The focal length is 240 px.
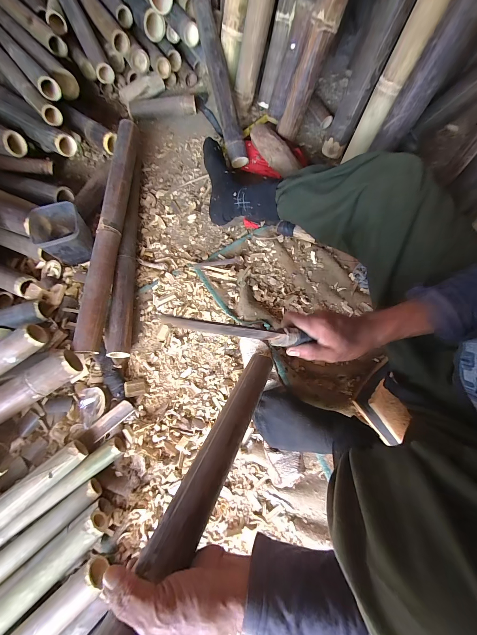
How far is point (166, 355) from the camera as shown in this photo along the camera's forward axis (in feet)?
2.01

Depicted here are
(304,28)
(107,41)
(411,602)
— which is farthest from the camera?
(107,41)

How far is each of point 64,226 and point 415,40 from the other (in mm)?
928

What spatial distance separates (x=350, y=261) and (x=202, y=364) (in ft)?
1.56

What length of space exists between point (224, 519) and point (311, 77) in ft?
3.44

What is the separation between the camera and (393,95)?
57.3 cm

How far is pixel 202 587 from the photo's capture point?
0.23 metres

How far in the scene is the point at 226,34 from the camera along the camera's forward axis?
0.71m

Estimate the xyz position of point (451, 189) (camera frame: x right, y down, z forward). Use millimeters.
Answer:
(460, -277, 526)

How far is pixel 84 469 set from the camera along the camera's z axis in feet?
1.62

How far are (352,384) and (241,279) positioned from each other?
37.1 cm

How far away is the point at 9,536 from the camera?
469 mm

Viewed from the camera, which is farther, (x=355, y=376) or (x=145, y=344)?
(x=145, y=344)

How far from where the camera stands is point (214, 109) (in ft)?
2.82

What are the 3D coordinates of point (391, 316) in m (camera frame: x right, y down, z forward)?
(0.227, -0.002, 0.363)

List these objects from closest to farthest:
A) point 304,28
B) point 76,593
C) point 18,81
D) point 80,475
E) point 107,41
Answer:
point 76,593
point 80,475
point 304,28
point 18,81
point 107,41

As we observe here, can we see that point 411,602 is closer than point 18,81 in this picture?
Yes

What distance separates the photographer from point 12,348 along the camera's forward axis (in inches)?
19.46

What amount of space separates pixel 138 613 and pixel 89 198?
2.788 feet

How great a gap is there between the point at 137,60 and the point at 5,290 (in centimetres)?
83.0

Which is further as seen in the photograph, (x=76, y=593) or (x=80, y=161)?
(x=80, y=161)

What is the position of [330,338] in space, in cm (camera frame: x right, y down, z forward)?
(13.0, 3.0, 34.5)

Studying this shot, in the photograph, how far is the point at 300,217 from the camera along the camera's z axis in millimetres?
548
